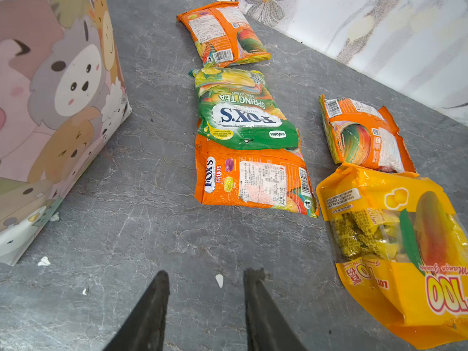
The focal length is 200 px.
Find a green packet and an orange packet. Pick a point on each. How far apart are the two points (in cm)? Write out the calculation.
Green packet: pixel (245, 122), depth ≈ 25.0 cm
Orange packet: pixel (251, 178), depth ≈ 23.8 cm
Gap in the image plane ≈ 6.6 cm
Depth gap = 25.0 - 23.8 = 1.2 cm
Total distance = √(gap in the image plane² + depth gap²) = √(6.6² + 1.2²) = 6.7 cm
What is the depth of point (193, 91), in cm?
32.2
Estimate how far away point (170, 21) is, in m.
0.38
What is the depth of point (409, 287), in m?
0.19
